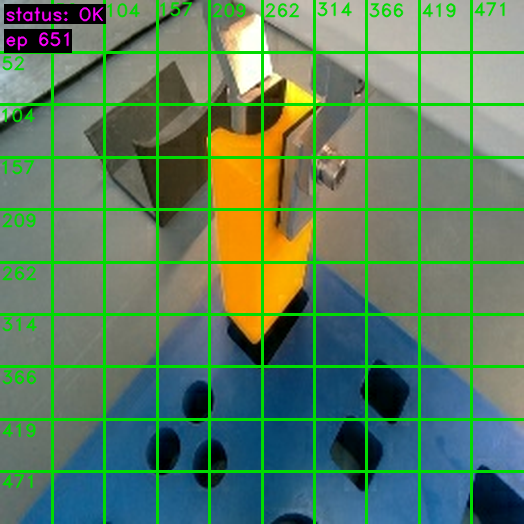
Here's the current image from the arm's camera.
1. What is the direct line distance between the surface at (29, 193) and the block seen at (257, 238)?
~30.6 centimetres
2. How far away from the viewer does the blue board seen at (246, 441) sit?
~17.7 centimetres
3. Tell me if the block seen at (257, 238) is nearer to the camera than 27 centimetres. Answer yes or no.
yes
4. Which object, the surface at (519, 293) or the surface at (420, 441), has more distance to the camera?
the surface at (519, 293)
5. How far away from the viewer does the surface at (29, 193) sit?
~32.9 centimetres
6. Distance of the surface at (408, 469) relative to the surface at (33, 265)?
~32.0 centimetres
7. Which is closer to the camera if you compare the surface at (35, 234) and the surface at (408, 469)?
the surface at (408, 469)
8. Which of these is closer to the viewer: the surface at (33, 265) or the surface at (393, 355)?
the surface at (393, 355)
